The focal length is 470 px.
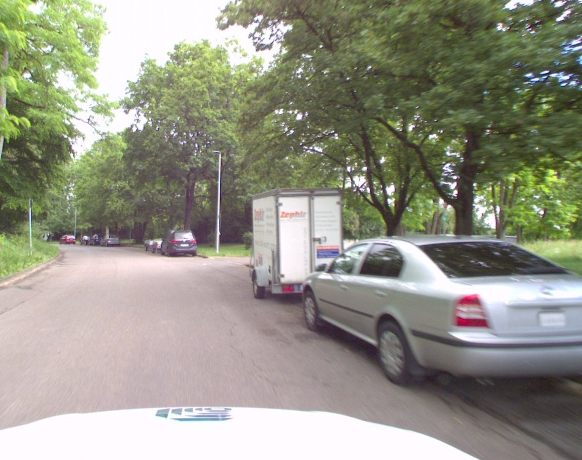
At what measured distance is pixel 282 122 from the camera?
14351 mm

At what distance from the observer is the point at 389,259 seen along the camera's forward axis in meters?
5.48

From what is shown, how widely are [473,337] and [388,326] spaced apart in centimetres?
100

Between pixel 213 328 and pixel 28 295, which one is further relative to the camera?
pixel 28 295

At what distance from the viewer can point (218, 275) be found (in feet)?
49.8

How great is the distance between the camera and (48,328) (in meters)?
6.85

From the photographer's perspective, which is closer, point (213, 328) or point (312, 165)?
point (213, 328)

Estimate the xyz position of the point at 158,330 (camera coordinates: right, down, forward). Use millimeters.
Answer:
(-2027, 1512, 6836)

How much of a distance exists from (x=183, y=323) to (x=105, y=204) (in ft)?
162

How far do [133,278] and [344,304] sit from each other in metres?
9.57

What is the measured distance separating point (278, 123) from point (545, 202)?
41.4m

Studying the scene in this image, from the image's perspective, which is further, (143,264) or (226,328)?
(143,264)

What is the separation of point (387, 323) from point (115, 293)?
7709 millimetres

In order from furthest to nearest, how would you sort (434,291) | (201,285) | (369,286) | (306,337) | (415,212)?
(415,212) → (201,285) → (306,337) → (369,286) → (434,291)

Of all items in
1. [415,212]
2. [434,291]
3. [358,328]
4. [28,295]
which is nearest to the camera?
[434,291]

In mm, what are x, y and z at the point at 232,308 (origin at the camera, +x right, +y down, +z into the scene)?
(-1193, 1507, 9049)

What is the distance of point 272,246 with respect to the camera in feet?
33.2

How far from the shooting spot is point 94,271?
16.4 meters

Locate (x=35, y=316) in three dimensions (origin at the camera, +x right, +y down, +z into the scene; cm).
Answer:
(-462, 156, 771)

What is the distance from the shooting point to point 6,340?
594cm

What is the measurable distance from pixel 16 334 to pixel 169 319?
2481mm

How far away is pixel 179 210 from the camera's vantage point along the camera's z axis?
51551 millimetres

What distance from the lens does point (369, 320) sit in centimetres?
552
